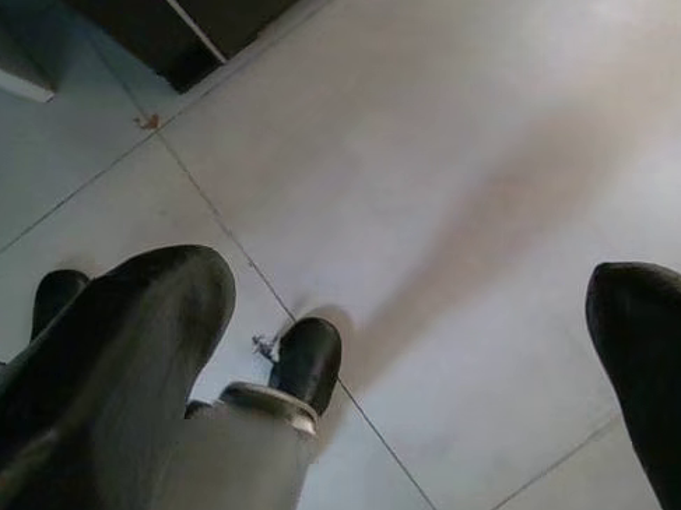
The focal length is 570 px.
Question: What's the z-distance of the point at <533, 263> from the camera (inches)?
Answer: 24.8

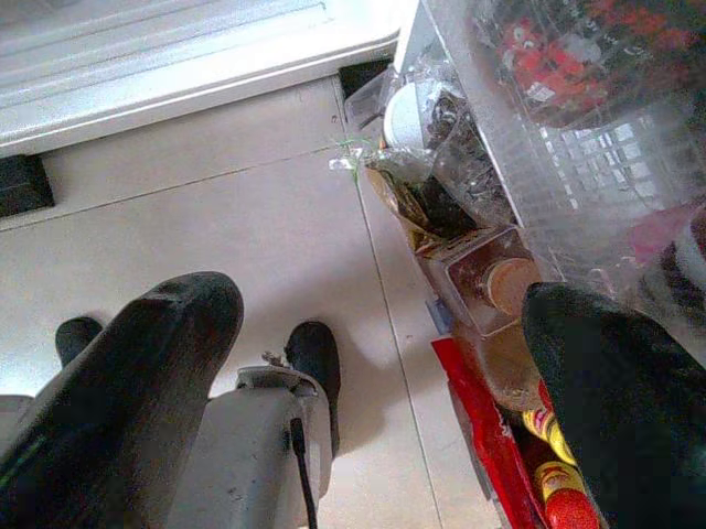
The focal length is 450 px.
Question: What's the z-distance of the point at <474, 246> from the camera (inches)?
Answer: 13.5

